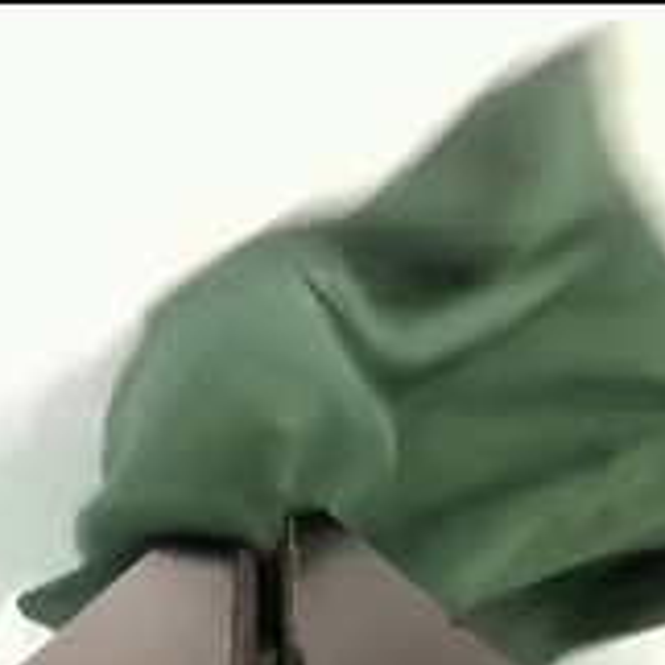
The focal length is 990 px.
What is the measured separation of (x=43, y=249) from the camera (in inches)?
12.71

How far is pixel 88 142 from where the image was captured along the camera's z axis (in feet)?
1.066

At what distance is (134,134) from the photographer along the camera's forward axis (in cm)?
33.6

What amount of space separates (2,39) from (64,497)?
5.99 inches

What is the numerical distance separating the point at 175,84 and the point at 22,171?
0.064m

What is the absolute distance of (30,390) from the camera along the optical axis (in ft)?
1.078

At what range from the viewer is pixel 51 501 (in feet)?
1.104

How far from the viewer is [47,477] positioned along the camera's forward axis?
0.335m

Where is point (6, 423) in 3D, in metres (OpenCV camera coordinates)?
(-0.108, 0.030, 0.323)

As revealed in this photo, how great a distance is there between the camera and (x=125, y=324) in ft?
1.132

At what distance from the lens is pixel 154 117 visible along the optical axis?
1.111 ft

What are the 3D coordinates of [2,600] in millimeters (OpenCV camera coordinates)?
(-112, 91, 328)

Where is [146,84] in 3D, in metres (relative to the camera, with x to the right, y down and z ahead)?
(-0.063, -0.084, 0.335)

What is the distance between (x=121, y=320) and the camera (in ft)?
1.130
